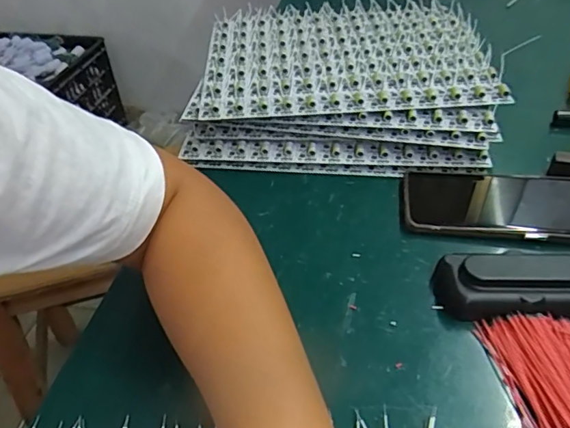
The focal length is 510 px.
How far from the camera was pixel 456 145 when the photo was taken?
1.536ft

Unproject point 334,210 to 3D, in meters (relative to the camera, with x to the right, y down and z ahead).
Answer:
(0.043, -0.003, 0.448)

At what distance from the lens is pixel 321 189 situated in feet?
1.54

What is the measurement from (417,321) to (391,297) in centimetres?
2.5

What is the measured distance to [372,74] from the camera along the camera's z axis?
20.63 inches

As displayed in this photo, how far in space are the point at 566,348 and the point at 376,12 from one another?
0.47m

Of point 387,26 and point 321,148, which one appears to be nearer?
point 321,148

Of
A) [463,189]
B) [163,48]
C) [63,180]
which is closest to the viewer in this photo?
[63,180]

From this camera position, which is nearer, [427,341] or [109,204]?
[109,204]

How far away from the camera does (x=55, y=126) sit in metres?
0.25

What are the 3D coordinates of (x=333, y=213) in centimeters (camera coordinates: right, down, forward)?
(4.2, 0.0, 44.5)

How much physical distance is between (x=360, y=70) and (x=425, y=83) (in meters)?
0.07

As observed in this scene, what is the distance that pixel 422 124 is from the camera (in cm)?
47.4

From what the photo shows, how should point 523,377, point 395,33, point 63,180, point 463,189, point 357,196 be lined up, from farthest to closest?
point 395,33
point 463,189
point 357,196
point 523,377
point 63,180

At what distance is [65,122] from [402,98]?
323 mm

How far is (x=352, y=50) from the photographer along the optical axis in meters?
0.57

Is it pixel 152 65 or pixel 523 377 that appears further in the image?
pixel 152 65

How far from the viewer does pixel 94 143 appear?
269mm

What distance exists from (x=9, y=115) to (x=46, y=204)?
1.70 inches

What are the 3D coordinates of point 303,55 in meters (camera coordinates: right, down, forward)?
(0.020, -0.173, 0.564)

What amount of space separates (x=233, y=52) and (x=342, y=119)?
0.563 ft

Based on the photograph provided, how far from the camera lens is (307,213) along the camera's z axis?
1.461ft

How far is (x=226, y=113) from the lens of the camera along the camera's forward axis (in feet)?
1.58
